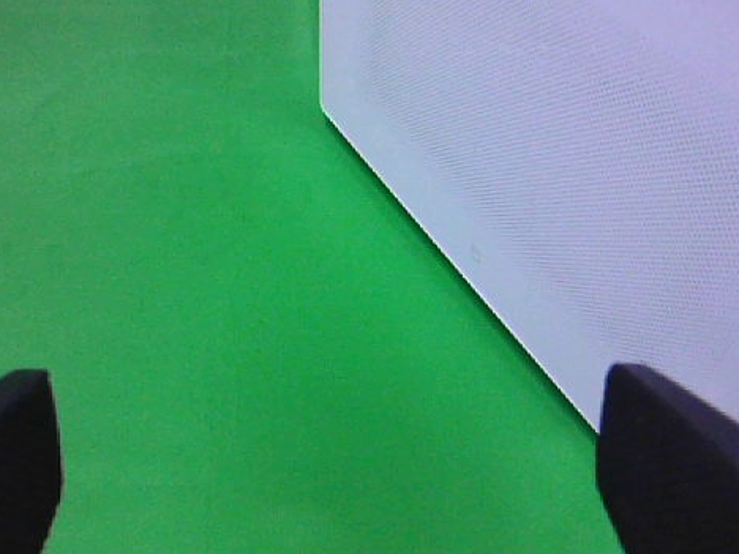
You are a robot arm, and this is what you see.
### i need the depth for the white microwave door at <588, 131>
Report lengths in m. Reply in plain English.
As far as I can tell, the white microwave door at <588, 131> is 0.274 m from the camera.

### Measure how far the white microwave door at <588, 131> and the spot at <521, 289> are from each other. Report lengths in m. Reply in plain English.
Going straight from the white microwave door at <588, 131> to the spot at <521, 289> covers 0.107 m.

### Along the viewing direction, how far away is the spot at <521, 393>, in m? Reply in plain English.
The depth of the spot at <521, 393> is 0.388 m.

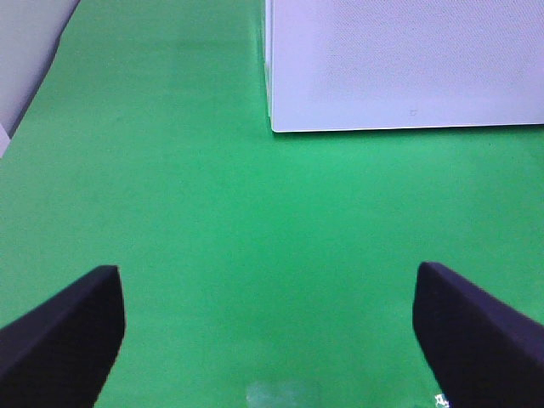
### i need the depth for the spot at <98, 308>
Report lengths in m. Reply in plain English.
As far as I can tell, the spot at <98, 308> is 0.103 m from the camera.

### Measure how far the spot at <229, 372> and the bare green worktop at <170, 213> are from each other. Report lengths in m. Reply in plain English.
Going straight from the spot at <229, 372> to the bare green worktop at <170, 213> covers 0.170 m.

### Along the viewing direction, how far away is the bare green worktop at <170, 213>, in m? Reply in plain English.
The depth of the bare green worktop at <170, 213> is 0.430 m.

